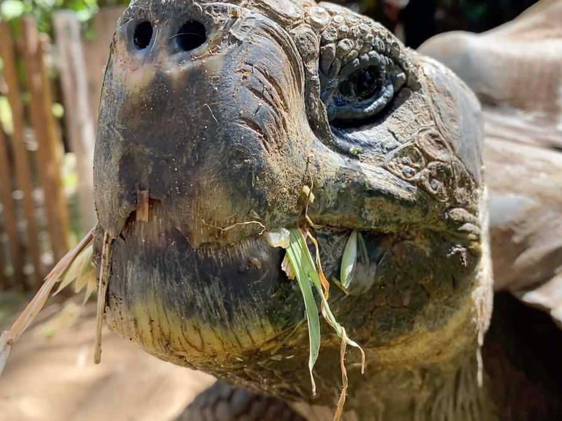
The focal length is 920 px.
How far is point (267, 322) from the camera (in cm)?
99.0
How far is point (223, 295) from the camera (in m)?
0.96
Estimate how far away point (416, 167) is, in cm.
113.4
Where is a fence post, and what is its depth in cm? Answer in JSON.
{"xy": [21, 148], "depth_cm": 366.5}
